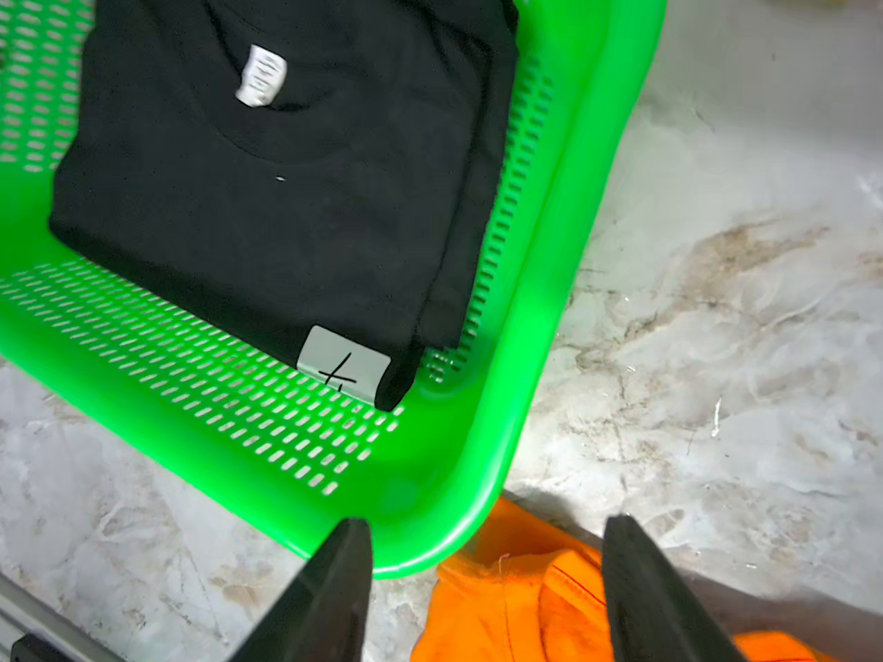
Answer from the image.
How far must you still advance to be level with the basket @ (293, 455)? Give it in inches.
~3.4 in
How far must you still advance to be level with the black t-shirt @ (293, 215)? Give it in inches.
~6.9 in
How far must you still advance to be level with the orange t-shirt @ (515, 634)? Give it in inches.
~2.9 in
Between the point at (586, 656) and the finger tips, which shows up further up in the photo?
the finger tips
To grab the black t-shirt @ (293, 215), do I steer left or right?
left
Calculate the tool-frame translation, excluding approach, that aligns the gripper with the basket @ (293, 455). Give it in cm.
left by 8.7 cm / down by 6.9 cm
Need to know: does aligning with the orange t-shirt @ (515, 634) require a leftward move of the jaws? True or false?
false
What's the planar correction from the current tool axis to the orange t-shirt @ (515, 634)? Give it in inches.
right by 0.5 in / down by 6.8 in
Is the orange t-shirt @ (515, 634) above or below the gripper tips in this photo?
below
